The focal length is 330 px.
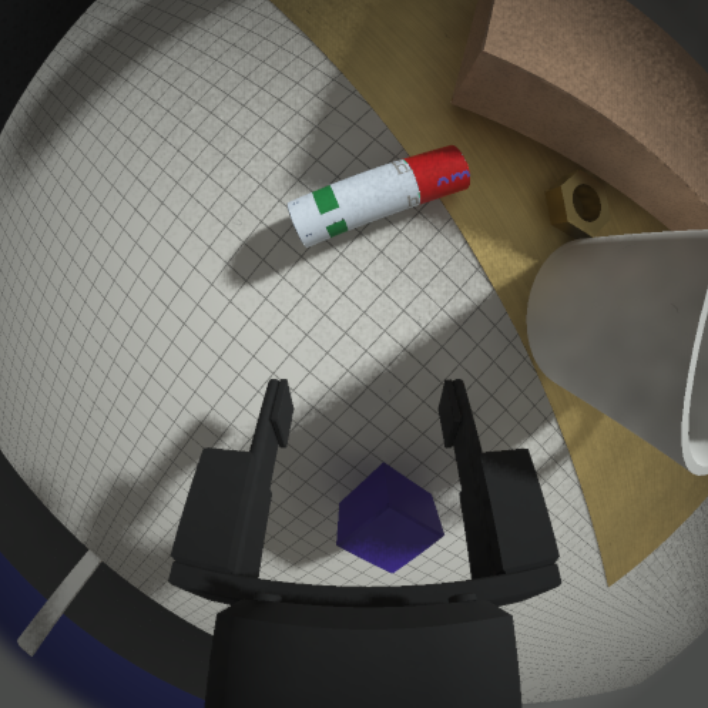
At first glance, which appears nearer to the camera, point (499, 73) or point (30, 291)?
point (499, 73)

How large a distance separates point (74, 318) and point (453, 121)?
20.6 centimetres

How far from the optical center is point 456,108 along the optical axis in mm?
108

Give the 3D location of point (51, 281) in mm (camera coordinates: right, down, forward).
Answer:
(-167, -37, 127)

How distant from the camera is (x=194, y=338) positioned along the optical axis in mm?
134

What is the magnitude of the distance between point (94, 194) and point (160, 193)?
0.145 feet

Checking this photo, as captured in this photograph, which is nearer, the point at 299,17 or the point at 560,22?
the point at 560,22

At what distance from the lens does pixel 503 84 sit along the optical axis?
81 mm

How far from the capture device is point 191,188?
118 mm

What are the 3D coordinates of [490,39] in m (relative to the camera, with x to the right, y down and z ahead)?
(0.044, -0.101, 0.066)

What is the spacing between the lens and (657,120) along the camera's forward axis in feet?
0.22

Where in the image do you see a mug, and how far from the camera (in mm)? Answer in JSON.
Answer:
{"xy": [650, 335], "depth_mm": 59}

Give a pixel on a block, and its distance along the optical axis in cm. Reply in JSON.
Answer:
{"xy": [388, 520], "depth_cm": 11.7}

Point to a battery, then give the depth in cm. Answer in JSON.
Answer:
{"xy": [378, 194], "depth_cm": 10.2}

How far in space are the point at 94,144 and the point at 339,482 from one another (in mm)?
213

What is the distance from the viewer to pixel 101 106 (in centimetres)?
10.4

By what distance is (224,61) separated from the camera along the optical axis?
10.2cm

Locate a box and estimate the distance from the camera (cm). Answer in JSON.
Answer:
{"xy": [601, 97], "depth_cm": 6.8}

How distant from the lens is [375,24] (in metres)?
0.10

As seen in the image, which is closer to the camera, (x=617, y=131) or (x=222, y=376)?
(x=617, y=131)

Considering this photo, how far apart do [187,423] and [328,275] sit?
96mm
